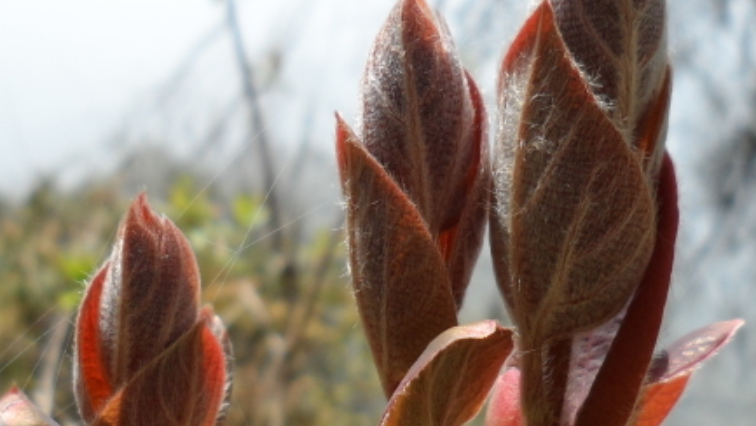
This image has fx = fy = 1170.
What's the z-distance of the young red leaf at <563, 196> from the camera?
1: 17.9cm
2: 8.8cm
2
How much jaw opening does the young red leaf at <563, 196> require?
1.2cm
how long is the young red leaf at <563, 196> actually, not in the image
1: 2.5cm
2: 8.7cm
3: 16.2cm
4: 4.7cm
1
